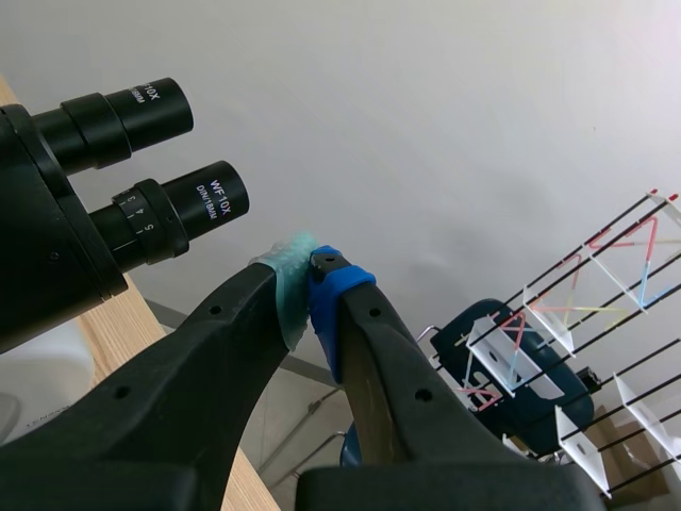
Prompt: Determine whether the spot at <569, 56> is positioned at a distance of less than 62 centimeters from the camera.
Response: No.

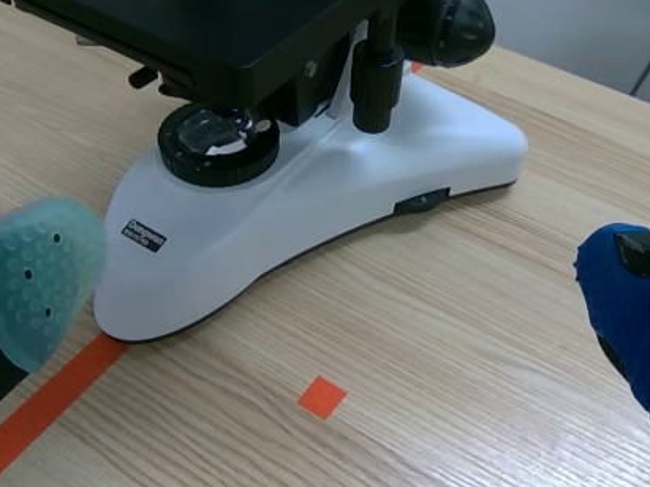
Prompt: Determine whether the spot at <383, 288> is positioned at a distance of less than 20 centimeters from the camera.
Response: No.

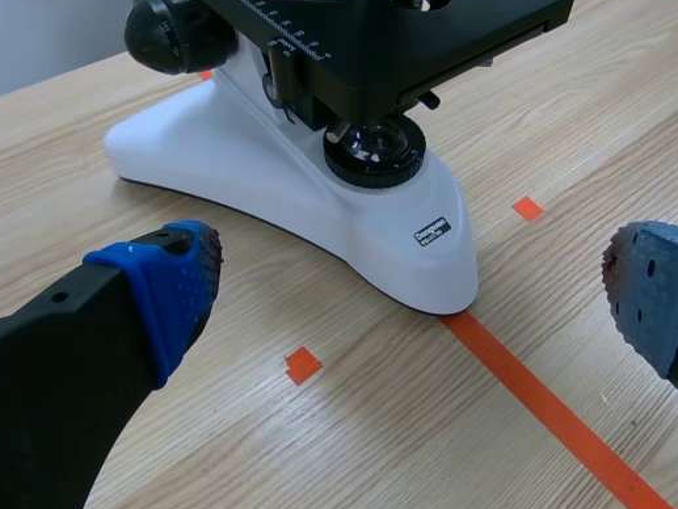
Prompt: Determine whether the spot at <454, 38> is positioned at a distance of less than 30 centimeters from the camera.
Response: Yes.

